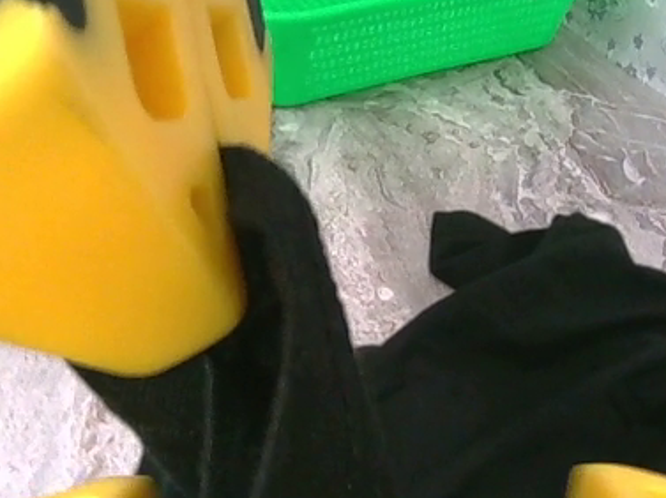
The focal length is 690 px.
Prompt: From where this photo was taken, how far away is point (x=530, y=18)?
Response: 0.576 m.

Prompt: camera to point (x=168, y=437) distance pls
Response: 0.087 m.

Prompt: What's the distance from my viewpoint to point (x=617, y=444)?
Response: 0.328 m.

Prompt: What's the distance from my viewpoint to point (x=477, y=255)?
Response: 0.421 m.

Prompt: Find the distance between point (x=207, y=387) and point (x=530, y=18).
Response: 0.570 m.

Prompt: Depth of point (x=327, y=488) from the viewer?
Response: 0.072 m.

